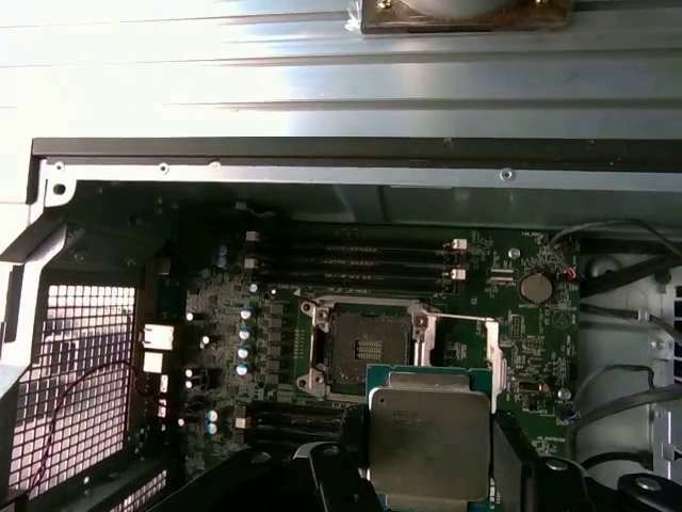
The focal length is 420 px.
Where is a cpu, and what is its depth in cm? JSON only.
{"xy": [429, 432], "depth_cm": 14.8}
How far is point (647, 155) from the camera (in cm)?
14.7
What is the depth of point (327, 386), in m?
0.303
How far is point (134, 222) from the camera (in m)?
0.250
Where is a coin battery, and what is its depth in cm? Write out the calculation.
Position in the image: (534, 286)
Edge pixels: (525, 277), (547, 299)
Size in pixels = √((547 − 525)² + (299 − 277)²) = 31 px
Real size ≈ 2.0 cm
Depth = focal length × real size ÷ size in pixels = 420 × 2.0 ÷ 31 = 27.1 cm
